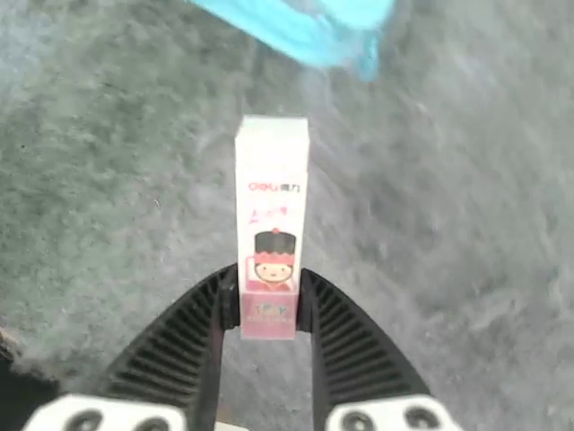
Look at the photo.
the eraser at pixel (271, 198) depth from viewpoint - 11 cm
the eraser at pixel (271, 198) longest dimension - 7 cm
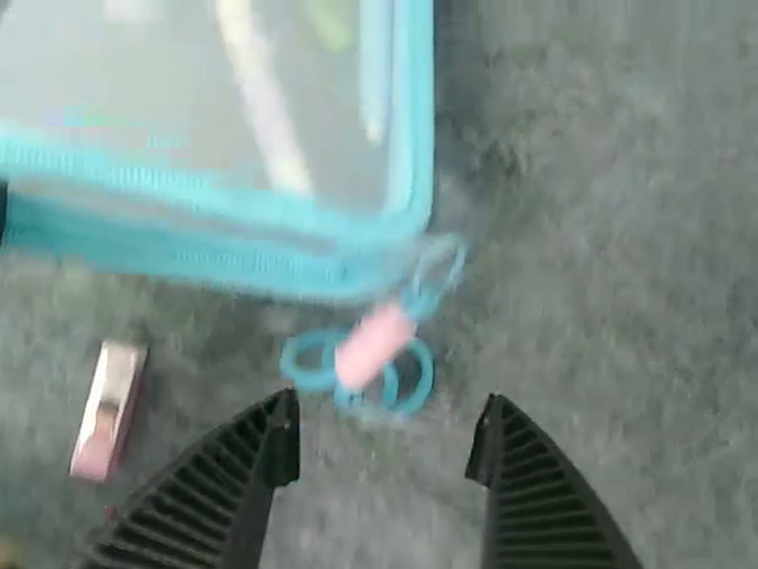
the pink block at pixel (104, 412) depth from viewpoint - 25 cm
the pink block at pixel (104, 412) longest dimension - 6 cm
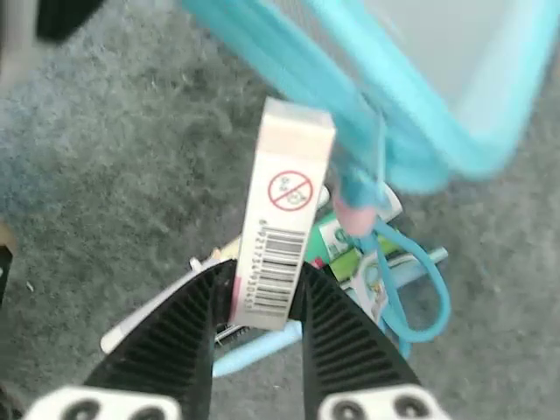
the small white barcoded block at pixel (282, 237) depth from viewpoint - 11 cm
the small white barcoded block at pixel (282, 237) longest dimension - 7 cm
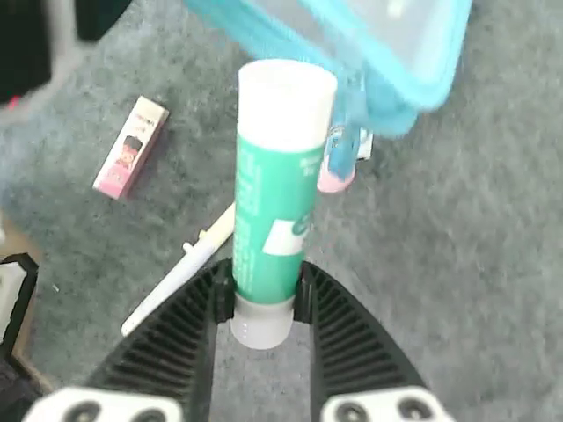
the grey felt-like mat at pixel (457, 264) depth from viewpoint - 26 cm
